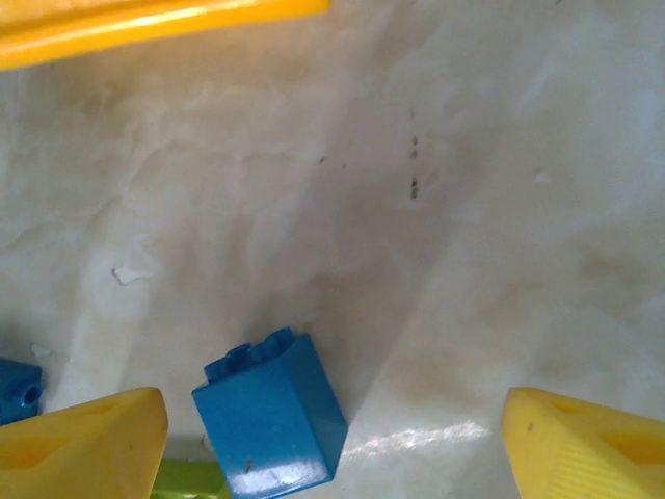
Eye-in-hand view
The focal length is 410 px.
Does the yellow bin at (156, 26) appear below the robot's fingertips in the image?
no
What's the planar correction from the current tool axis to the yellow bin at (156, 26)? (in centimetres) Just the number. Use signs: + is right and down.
-5.3, -8.1
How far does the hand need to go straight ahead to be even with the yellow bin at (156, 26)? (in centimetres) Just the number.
6.9
